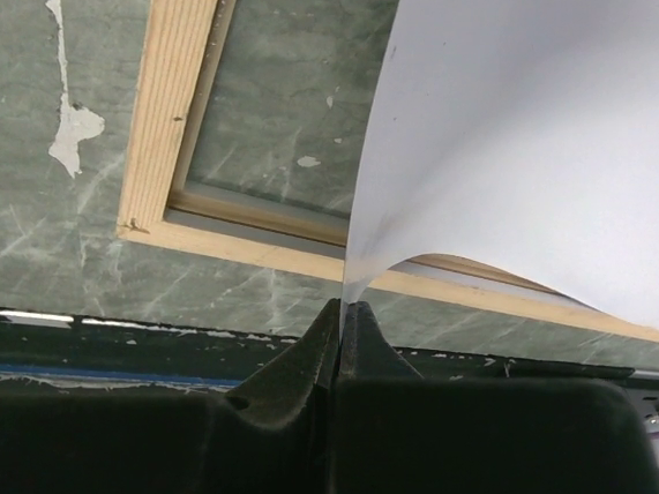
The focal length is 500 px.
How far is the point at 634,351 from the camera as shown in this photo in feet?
1.152

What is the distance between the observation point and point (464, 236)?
224 mm

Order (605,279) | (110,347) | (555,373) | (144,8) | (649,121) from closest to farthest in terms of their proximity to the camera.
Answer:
(144,8)
(649,121)
(605,279)
(110,347)
(555,373)

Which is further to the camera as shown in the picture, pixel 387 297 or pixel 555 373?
pixel 555 373

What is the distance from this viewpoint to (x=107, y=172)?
0.196 m

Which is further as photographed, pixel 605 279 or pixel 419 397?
pixel 605 279

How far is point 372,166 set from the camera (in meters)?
0.189

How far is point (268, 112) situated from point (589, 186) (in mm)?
138

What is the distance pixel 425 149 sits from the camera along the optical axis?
18.6cm

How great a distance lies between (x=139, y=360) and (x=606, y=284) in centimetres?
27.2

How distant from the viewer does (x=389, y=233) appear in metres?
0.216

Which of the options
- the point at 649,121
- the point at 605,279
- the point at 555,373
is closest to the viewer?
the point at 649,121

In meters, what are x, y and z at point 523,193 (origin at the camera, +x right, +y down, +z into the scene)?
(0.083, -0.023, 0.209)

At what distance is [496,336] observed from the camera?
0.318m

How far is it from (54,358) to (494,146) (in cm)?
27.0

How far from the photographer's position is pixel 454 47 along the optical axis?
0.518 ft

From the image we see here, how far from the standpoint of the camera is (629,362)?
0.365m

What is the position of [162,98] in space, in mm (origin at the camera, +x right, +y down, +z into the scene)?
(-48, -43, 149)

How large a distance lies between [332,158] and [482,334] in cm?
17.9

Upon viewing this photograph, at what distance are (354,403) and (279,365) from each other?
6.2 cm

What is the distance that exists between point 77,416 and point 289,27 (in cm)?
14.3

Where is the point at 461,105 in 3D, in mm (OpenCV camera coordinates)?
(47, -50, 174)
